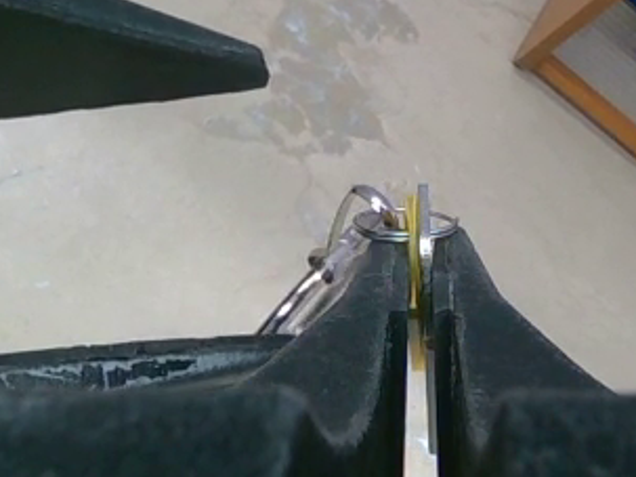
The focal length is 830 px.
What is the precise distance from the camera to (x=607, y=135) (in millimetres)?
601

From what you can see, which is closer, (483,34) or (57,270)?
(57,270)

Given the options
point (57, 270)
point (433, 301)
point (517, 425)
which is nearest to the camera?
point (517, 425)

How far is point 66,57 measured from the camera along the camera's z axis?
16.2 cm

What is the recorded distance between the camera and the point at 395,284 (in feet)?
0.373

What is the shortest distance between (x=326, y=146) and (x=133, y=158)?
117 millimetres

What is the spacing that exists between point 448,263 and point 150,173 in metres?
0.381

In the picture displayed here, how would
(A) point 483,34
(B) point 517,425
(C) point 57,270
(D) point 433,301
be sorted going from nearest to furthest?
(B) point 517,425, (D) point 433,301, (C) point 57,270, (A) point 483,34

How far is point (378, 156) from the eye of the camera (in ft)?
1.748

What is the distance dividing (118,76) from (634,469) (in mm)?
154

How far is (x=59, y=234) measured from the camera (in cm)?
45.9

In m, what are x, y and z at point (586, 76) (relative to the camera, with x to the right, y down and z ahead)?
(0.207, -0.124, 0.610)

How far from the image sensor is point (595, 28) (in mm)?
625

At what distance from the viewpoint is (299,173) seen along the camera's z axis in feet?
1.679

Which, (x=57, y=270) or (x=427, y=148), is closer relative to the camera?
(x=57, y=270)

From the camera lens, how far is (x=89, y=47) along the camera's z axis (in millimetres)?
160

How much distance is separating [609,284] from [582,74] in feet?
0.541

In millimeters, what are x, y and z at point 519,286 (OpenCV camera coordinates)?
(131, 31, 530)

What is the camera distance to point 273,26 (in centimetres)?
53.5

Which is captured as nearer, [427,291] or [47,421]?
[47,421]

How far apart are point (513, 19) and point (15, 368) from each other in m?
0.545

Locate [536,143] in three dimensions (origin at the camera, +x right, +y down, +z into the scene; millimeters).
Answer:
(157, -68, 577)

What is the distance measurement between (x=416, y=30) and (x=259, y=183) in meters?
0.169
